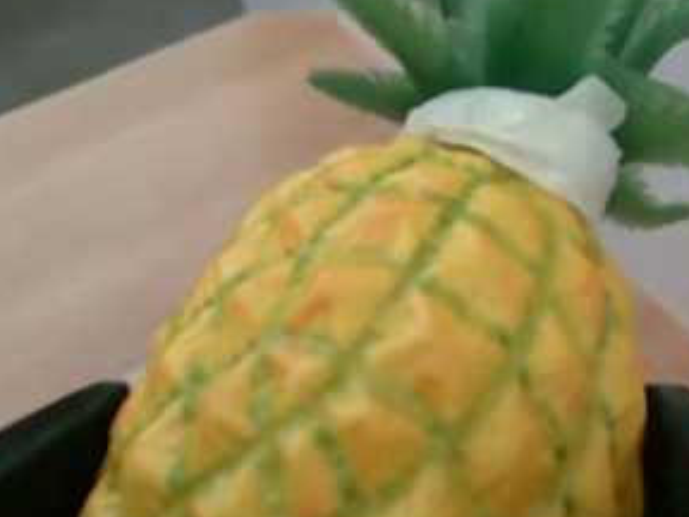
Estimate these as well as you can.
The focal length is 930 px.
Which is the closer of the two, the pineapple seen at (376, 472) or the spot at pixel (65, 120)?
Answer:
the pineapple seen at (376, 472)
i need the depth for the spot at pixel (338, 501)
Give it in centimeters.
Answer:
8.3cm
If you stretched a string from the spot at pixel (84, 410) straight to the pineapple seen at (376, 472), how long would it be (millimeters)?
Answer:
42mm
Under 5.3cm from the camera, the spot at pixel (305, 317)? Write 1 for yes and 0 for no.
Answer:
0
